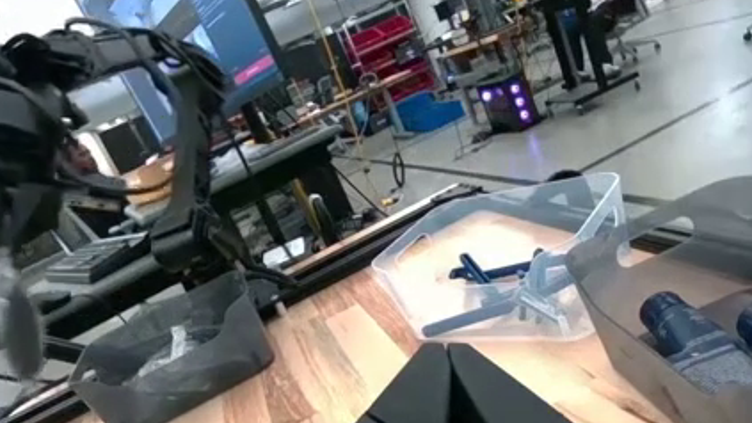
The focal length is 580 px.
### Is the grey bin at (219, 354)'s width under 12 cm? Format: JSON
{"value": false}

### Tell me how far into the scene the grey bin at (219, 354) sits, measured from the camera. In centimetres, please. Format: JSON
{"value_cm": 59.3}

